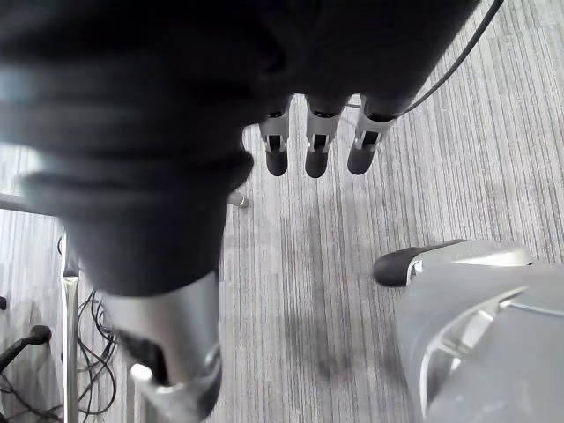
camera range to the surface at column 359, row 403: 55.1 centimeters.
camera range to the surface at column 375, row 407: 54.0 centimeters.
camera range to the surface at column 122, row 410: 74.3 centimeters.
camera range to the surface at column 188, row 300: 7.1 centimeters.
camera range to the surface at column 475, row 208: 52.1 centimeters.
